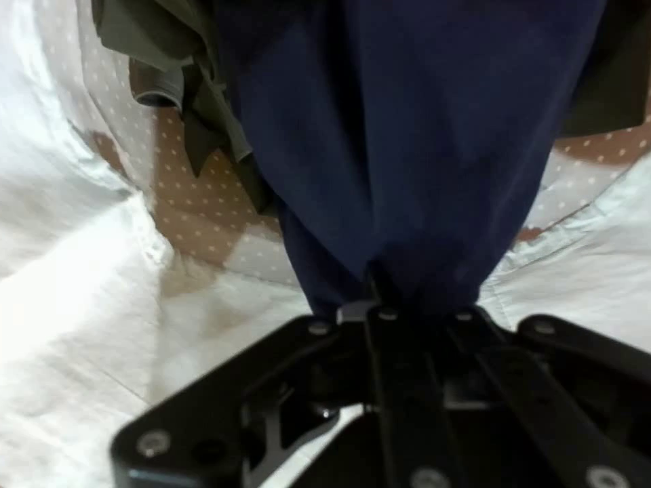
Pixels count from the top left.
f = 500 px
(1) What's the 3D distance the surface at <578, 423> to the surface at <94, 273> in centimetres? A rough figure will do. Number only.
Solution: 27
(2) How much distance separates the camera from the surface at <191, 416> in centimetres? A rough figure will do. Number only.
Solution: 9
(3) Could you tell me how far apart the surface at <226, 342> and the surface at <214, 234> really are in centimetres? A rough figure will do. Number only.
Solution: 10
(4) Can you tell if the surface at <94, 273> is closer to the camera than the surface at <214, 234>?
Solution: yes
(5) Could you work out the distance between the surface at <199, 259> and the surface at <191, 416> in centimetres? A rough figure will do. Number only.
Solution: 29
